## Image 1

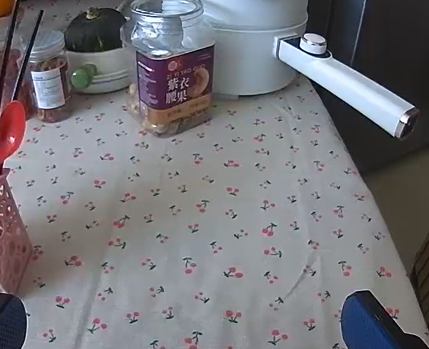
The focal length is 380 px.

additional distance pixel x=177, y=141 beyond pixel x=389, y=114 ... 94mm.
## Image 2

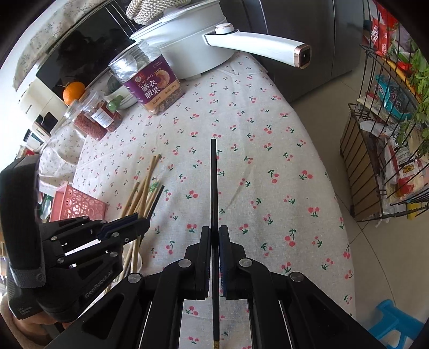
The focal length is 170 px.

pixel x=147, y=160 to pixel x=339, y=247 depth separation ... 145mm.
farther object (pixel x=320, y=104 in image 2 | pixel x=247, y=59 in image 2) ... Pixel x=320, y=104 in image 2.
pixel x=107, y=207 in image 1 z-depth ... 389mm.
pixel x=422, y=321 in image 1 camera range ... 300mm.
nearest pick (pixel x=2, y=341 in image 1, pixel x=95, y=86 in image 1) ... Pixel x=2, y=341 in image 1.
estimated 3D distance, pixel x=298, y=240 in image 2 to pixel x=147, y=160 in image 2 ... 270mm.
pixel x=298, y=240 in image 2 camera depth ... 157mm.
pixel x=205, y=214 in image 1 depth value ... 393mm.
